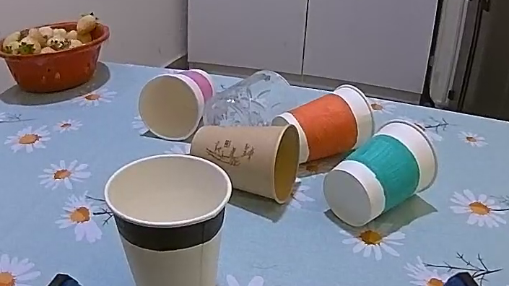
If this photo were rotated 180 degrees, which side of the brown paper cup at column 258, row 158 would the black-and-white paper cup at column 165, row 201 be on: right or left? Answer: right
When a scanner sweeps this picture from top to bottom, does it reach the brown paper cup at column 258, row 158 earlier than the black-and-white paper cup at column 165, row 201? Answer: yes
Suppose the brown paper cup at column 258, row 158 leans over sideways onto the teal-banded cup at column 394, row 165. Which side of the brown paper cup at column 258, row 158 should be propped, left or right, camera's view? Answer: right
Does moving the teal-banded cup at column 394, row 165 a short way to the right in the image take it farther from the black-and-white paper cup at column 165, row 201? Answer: yes
